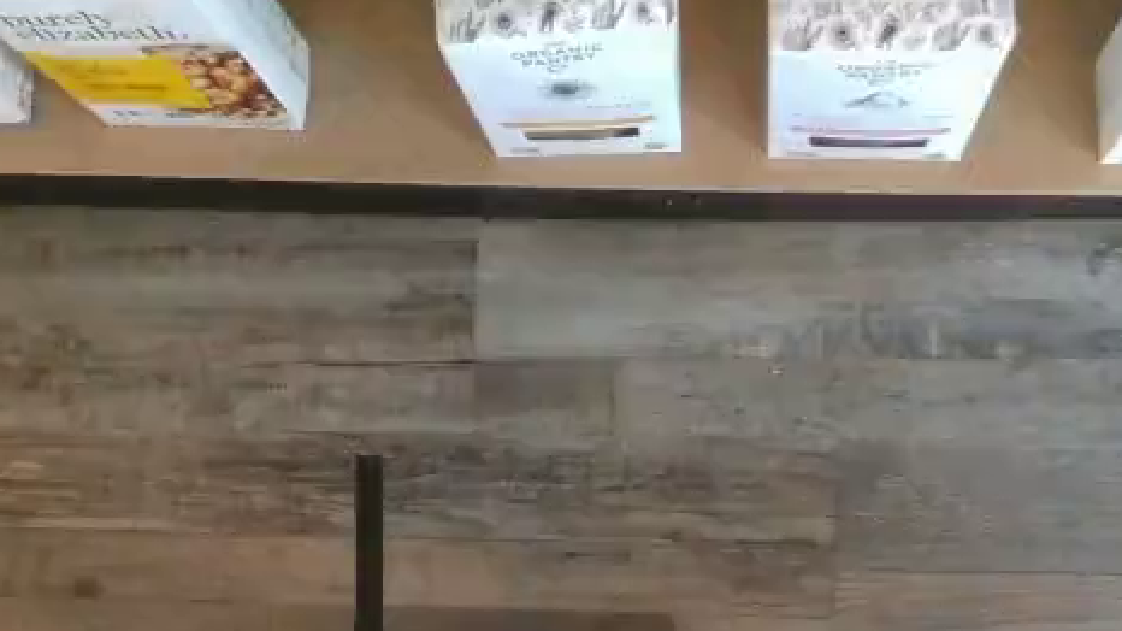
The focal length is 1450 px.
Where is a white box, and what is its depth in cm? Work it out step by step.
Position in the image: (557, 10)
Opposite edges: (439, 39), (677, 33)
Apparent span = √((677 - 439)² + (39 - 33)²) = 238 px
Actual span ≈ 12.3 cm
Distance = focal length · actual span / apparent span = 1450 · 12.3 / 238 = 74.9 cm
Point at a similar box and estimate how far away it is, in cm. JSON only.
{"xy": [145, 13], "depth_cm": 76.8}
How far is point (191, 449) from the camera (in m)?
1.003
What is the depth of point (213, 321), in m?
1.009
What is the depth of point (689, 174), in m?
0.920
